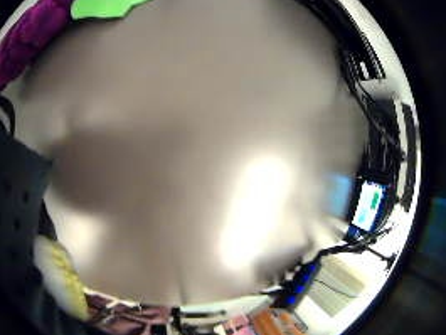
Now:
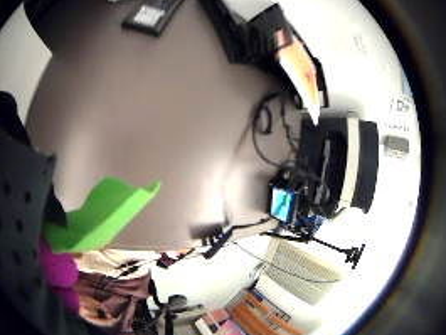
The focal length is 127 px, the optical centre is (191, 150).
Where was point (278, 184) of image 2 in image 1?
[362, 180]
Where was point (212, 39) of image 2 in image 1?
out of view
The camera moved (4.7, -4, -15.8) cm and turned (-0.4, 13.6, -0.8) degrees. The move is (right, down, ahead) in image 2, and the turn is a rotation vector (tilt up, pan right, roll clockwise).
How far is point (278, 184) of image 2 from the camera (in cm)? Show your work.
Same point in image 1: (362, 180)
Lens distortion: too large to triangulate
Estimated depth ≈ 34.5 cm
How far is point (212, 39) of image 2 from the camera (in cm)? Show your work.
Same point in image 1: out of view, so can't triangulate
Estimated depth ≈ 24.0 cm
